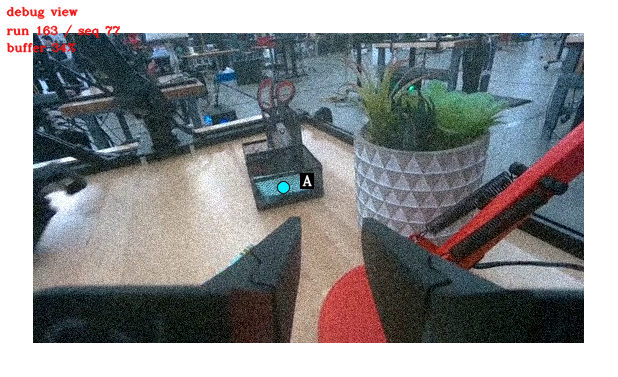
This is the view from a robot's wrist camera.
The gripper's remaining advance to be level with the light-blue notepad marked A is 0.304m.
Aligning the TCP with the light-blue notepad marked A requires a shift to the left.
